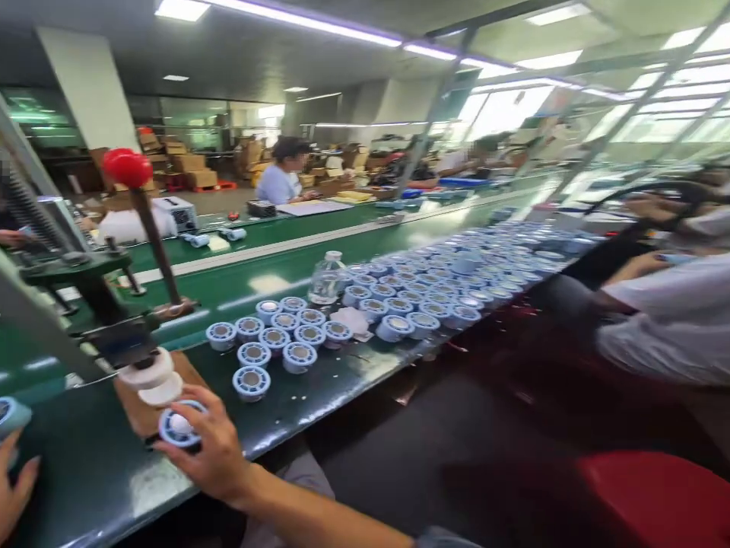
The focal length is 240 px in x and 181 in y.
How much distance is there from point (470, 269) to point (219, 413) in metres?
0.876

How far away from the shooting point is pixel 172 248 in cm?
80.7

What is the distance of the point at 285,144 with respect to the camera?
1321 millimetres

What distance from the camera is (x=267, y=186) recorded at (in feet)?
5.192

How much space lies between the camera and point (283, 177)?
1.568 meters

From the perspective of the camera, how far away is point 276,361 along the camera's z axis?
0.441 metres

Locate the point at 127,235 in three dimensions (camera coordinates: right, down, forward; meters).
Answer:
(-0.924, -0.224, 0.701)

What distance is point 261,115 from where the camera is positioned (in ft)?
21.098

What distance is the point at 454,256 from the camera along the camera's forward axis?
1.028 meters

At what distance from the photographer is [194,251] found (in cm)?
86.6

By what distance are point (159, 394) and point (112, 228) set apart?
3.049ft

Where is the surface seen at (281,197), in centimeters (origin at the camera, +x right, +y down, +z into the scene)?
(-49.9, -67.0, 153.7)

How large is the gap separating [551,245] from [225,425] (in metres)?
1.446

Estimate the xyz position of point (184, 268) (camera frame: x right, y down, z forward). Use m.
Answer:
(-0.578, -0.026, 0.667)

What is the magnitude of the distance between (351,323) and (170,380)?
400mm

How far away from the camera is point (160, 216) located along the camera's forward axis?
0.722 meters
